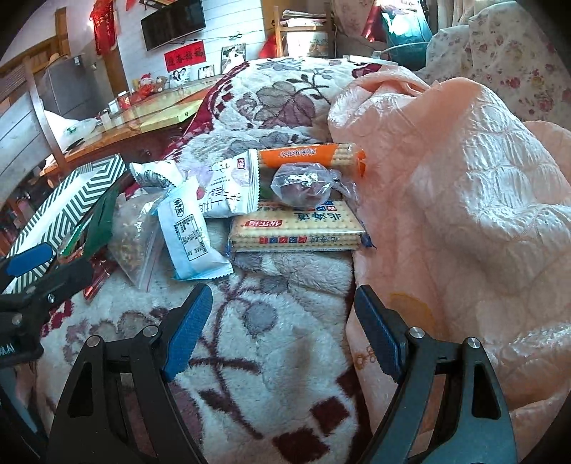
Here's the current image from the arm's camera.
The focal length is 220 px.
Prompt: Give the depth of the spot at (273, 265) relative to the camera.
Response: About 6.7in

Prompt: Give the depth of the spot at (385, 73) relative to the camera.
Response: About 10.9in

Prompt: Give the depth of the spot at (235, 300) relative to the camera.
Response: About 6.2in

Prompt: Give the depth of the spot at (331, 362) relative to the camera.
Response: About 5.0in

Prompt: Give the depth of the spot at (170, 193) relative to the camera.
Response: About 6.7in

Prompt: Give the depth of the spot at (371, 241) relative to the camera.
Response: About 6.7in

